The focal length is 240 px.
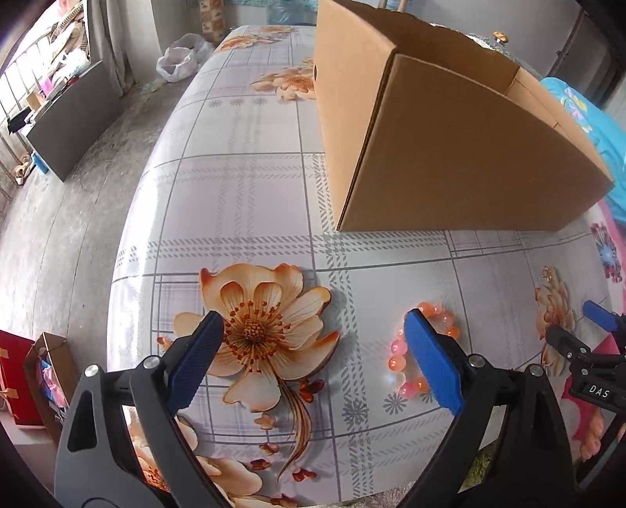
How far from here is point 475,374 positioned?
2.36 inches

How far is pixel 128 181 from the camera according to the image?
70.7 cm

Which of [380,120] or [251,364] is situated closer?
[380,120]

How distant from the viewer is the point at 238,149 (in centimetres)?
17.4

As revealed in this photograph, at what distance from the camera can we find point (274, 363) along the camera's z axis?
0.115 m

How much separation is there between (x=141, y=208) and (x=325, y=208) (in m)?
0.139

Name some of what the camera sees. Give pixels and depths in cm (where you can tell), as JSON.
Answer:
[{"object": "open cardboard box", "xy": [450, 149], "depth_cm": 8.3}, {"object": "plastic bag", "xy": [180, 59]}]

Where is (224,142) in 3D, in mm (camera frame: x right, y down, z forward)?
(-75, -88, 175)

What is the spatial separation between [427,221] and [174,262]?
163 millimetres

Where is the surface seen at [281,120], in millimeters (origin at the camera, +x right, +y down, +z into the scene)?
(-31, -118, 196)

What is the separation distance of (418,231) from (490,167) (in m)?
0.074

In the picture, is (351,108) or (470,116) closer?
(470,116)

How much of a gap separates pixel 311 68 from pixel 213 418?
14.61 inches

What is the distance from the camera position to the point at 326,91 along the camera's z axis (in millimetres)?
156

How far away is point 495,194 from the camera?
0.374 ft

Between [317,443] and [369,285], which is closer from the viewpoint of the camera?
[317,443]

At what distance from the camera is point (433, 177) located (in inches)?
4.01

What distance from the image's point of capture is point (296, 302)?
131 millimetres
